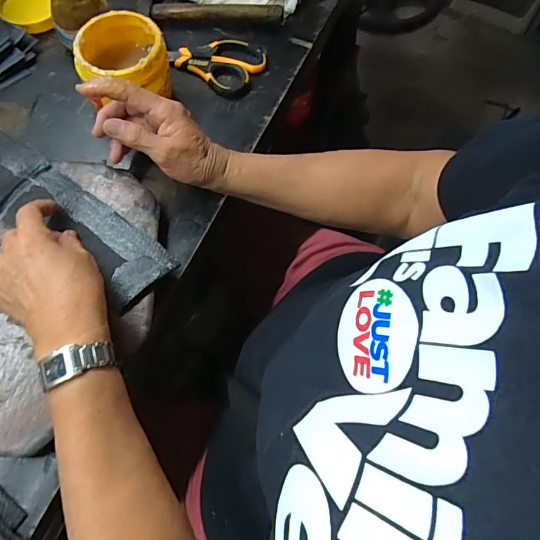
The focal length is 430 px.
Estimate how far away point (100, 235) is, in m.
0.40
